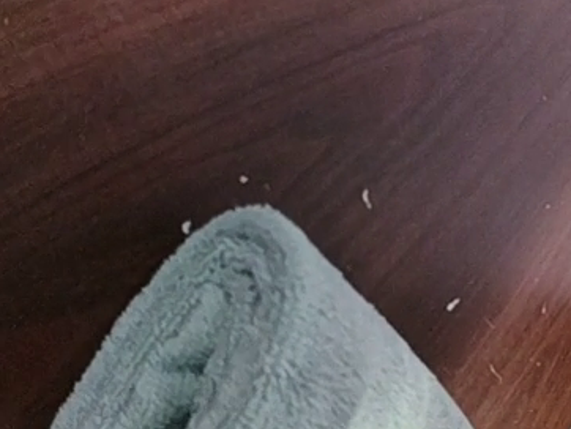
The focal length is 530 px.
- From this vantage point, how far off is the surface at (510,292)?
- 242 mm
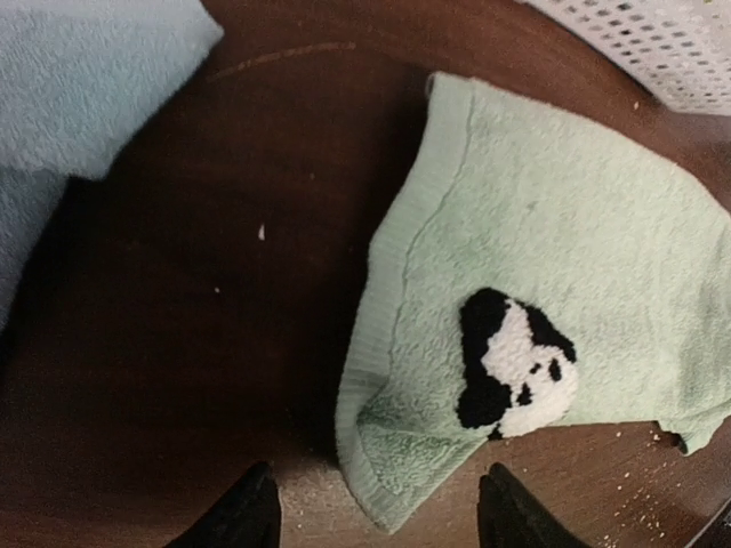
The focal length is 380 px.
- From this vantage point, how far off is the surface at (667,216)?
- 182 mm
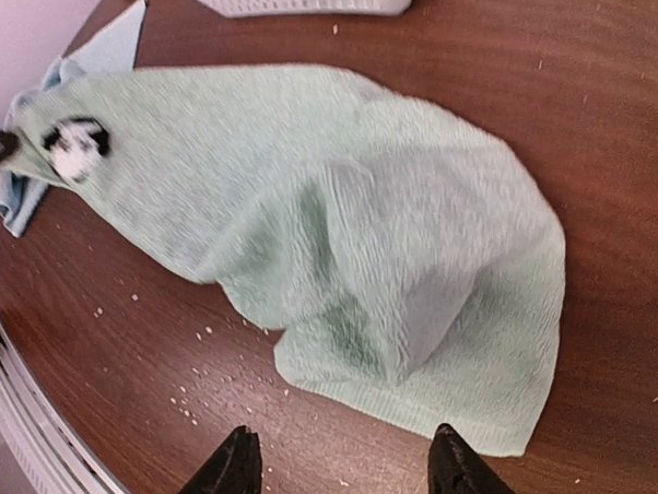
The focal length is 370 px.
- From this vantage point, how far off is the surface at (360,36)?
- 252 mm
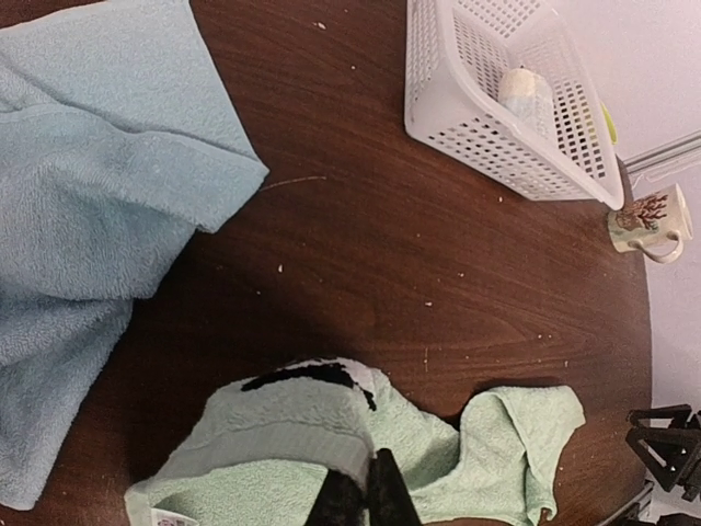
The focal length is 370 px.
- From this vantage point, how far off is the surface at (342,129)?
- 278 mm
